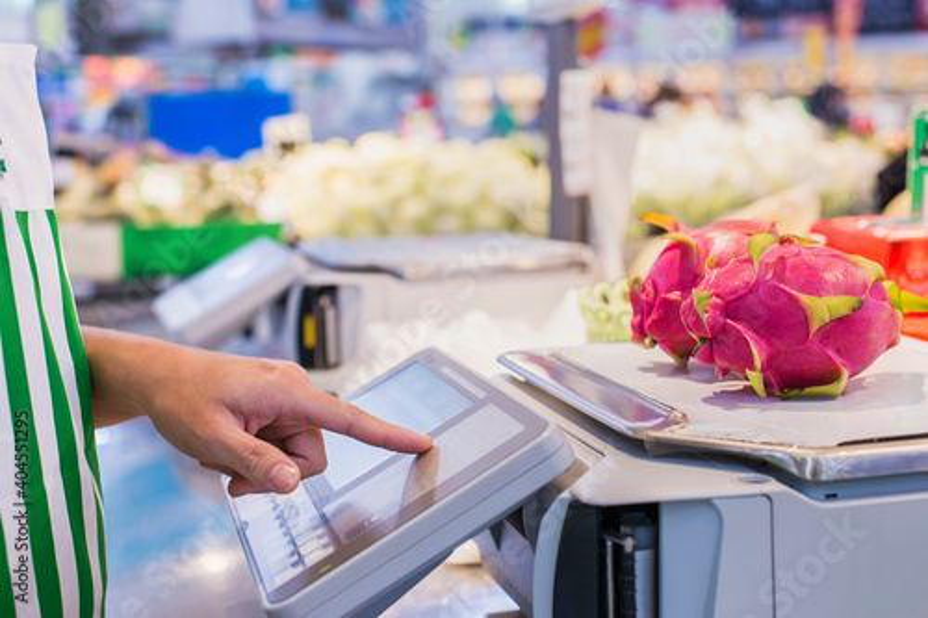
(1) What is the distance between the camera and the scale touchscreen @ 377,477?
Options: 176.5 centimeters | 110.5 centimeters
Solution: 110.5 centimeters
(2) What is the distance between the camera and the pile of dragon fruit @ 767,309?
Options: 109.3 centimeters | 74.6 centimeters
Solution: 109.3 centimeters
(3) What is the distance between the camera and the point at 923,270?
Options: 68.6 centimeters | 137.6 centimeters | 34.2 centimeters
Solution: 137.6 centimeters
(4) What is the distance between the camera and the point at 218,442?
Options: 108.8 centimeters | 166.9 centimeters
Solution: 108.8 centimeters
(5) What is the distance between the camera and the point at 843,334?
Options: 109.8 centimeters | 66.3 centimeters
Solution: 109.8 centimeters
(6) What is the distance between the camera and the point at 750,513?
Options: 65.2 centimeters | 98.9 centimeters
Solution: 98.9 centimeters
